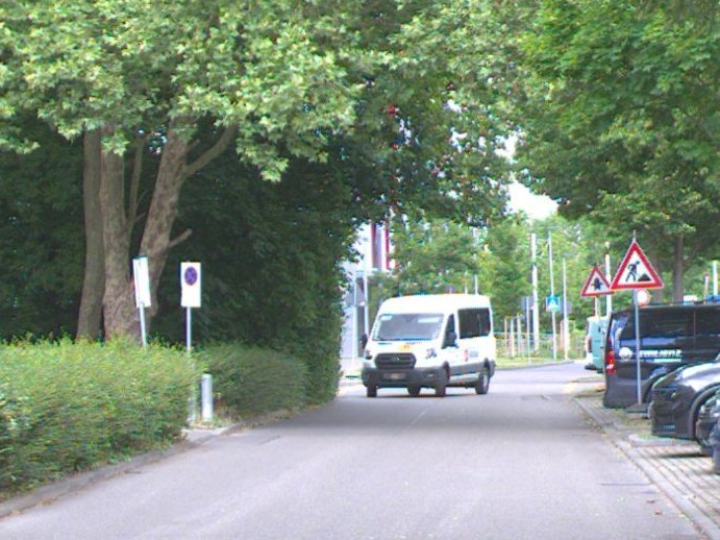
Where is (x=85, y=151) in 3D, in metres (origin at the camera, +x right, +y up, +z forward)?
(-4.95, 2.11, 64.84)

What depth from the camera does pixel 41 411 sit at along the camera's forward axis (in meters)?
30.1

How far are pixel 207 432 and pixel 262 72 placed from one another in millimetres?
8953

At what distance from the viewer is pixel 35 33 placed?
5305cm

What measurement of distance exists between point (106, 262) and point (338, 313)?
5.39m

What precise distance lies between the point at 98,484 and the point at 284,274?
3605 centimetres

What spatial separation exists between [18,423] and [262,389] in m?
26.8

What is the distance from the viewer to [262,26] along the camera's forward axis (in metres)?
53.3

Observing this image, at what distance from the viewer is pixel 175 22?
53282 millimetres

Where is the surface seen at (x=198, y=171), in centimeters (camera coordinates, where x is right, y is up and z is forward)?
(-272, 165, 6040)

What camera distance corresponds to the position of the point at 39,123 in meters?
54.2

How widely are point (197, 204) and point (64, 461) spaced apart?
92.9 ft

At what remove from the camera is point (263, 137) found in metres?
61.6

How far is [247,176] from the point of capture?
66005 mm

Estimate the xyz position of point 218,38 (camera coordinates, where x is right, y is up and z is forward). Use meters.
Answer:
(-2.12, 3.46, 53.80)

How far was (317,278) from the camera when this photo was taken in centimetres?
6792

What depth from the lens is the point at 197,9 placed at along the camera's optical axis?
178 feet
